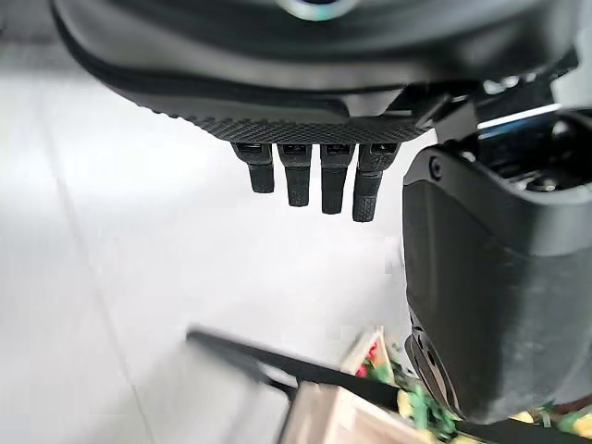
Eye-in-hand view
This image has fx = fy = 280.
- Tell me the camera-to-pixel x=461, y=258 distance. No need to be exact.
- 6cm
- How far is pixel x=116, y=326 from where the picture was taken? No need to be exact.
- 50cm
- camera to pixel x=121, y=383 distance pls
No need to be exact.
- 50cm
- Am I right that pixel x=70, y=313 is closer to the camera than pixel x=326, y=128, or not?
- No
